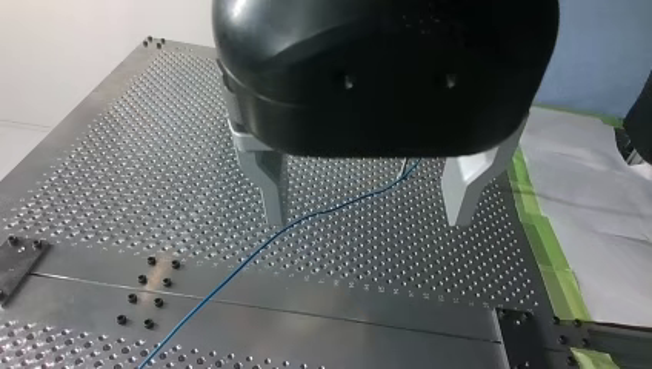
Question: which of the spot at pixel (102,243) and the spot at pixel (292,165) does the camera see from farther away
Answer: The spot at pixel (292,165).

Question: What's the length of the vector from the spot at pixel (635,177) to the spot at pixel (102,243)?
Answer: 1002 mm.

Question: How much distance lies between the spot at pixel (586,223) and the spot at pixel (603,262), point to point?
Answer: 95 mm.

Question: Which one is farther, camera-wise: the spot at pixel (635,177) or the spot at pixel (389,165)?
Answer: The spot at pixel (635,177).

